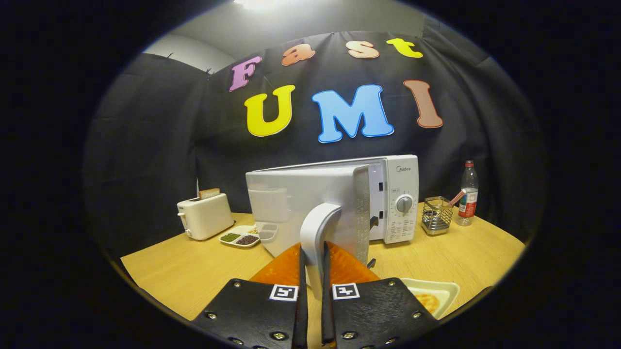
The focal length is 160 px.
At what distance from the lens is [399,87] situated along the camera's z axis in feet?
1.769

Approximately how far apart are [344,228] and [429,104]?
768 millimetres

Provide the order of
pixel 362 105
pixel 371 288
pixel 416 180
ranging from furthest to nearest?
pixel 362 105, pixel 416 180, pixel 371 288

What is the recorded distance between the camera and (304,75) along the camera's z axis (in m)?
0.668

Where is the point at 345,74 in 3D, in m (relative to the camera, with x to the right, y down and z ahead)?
(0.152, -0.608, 0.610)

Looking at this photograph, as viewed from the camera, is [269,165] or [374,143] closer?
[374,143]

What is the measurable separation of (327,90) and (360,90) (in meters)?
0.159

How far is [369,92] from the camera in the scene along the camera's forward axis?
0.584 metres

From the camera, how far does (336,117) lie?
64.1cm

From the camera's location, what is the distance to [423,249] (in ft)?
0.881

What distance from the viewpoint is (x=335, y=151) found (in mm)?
663

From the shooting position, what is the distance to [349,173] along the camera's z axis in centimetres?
12.5

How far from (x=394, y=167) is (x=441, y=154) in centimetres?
46.7

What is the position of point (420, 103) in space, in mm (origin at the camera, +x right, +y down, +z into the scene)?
(478, -403, 519)

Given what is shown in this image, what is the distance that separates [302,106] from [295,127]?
0.124m

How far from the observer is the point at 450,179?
1.683ft

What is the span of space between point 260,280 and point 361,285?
0.059m

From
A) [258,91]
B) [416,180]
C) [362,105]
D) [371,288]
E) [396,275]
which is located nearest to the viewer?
[371,288]

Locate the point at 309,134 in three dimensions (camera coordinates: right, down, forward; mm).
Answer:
(-24, -240, 685)

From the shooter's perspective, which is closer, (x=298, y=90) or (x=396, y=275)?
(x=396, y=275)

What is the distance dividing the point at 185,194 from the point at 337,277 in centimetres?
111.7

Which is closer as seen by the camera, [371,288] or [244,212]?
[371,288]

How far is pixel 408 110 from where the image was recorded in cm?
54.4
